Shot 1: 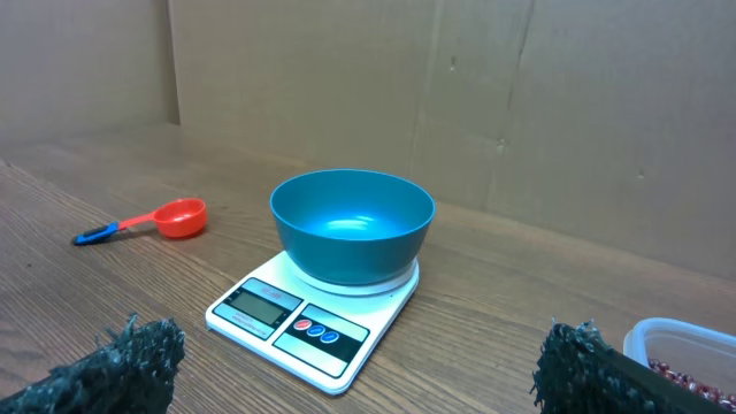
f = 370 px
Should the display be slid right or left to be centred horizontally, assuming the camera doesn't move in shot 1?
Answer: right
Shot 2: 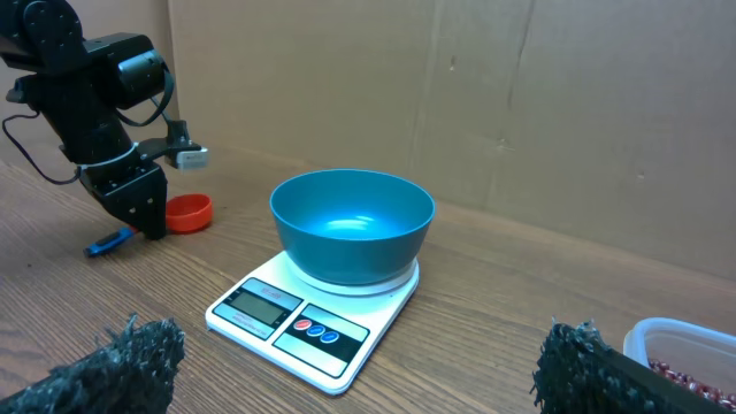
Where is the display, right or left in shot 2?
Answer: left
